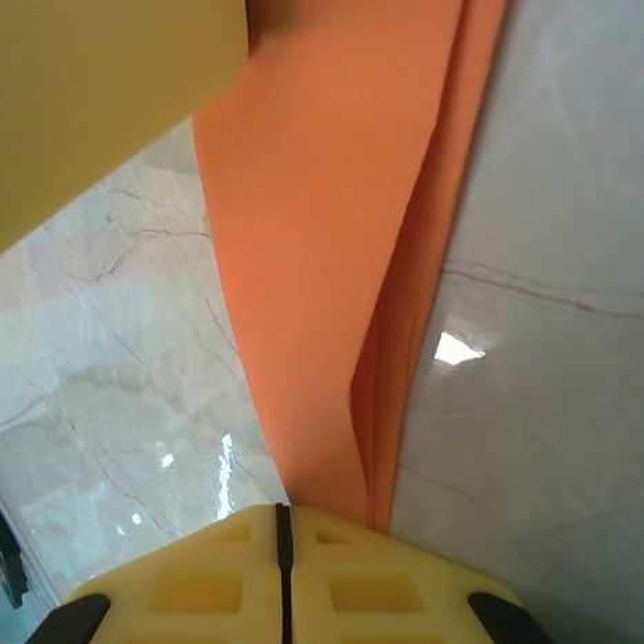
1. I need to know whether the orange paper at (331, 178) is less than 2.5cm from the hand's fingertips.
No.
